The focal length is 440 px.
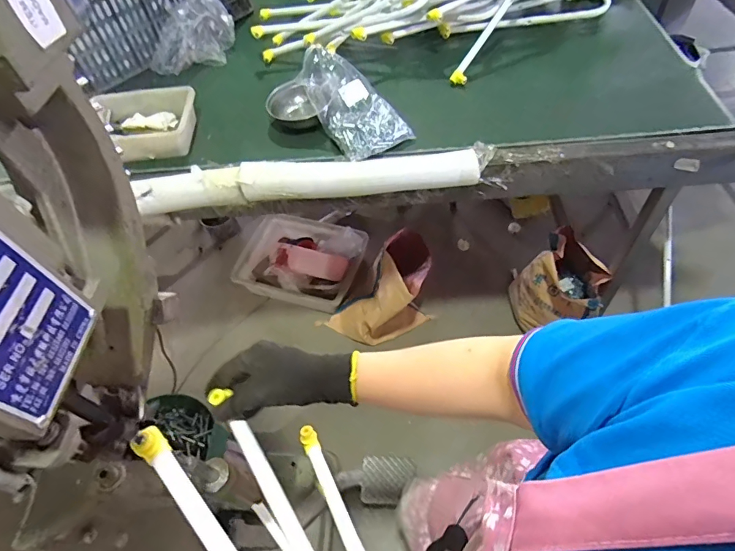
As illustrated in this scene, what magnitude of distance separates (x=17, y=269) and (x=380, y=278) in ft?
4.586

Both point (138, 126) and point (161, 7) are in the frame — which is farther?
point (161, 7)

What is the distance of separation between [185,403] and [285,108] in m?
0.706

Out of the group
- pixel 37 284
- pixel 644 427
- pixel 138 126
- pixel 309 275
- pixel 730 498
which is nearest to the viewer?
pixel 730 498

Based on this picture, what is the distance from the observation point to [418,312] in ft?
5.732

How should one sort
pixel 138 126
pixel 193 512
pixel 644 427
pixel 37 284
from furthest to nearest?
pixel 138 126 > pixel 193 512 > pixel 37 284 > pixel 644 427

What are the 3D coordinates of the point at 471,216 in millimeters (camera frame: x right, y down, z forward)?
(486, -275, 2025)

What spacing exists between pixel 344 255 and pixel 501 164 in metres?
0.937

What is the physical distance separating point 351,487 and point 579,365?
114.3 cm

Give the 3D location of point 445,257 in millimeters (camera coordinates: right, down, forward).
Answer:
(357, -82, 1980)

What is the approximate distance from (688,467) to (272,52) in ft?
4.216

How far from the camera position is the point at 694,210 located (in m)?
1.958

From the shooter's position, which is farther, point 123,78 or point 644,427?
point 123,78

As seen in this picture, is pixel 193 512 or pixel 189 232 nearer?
pixel 193 512

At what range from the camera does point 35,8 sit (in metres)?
0.214

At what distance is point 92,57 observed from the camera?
44.29 inches

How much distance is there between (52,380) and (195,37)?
121.1 centimetres

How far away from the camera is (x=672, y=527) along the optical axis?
0.180 meters

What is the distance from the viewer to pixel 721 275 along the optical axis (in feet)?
5.714

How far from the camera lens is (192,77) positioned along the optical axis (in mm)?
1218

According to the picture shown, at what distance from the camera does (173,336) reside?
1.810 meters

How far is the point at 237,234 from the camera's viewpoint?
2.024 m

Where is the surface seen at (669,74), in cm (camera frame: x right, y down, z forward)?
(75.5, -50.1, 106.0)
